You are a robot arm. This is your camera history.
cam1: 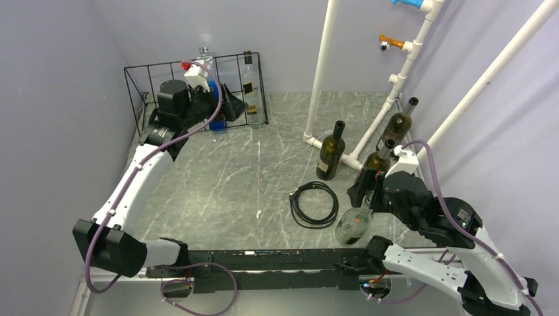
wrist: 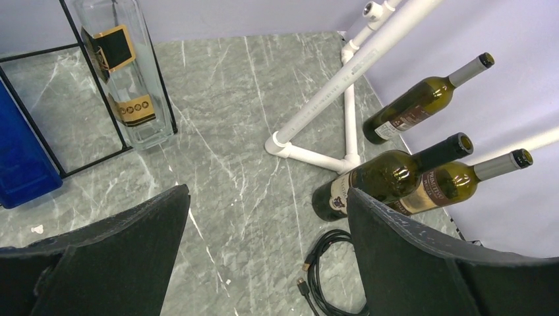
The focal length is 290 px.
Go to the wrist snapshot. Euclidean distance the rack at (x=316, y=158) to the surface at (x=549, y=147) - 49 cm.
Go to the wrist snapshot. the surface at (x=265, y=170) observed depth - 54 cm.
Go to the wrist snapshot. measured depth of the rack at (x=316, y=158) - 58 cm.
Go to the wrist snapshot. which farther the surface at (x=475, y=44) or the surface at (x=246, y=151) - The surface at (x=475, y=44).
